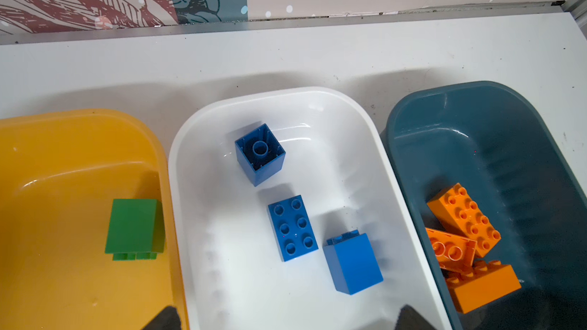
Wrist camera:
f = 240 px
To avoid crossing, the arm entering from the image's left edge should take which object, the small green lego at x=136, y=221 or the orange lego at x=457, y=212?
Answer: the small green lego
To get the yellow tub at x=46, y=307 more centred, should the arm rotate the camera a bit right?
Answer: no
If a vertical line swept across the image from right to left, which would it hit last: the small green lego at x=136, y=221 or the orange lego at x=457, y=212?
Answer: the small green lego
